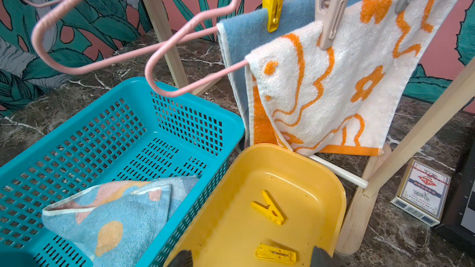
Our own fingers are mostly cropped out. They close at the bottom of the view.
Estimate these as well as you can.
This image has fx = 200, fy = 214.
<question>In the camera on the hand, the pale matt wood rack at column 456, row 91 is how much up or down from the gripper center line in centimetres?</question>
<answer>Jog 5.3 cm up.</answer>
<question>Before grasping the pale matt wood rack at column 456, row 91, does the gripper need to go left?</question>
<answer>no</answer>
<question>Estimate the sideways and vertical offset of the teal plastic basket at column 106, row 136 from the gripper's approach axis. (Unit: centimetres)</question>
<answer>Move 25.6 cm left and 5.4 cm down.</answer>
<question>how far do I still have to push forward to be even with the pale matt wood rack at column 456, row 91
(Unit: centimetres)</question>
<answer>Approximately 10.6 cm.</answer>
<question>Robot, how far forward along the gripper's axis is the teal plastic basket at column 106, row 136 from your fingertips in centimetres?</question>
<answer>Roughly 25.7 cm.</answer>
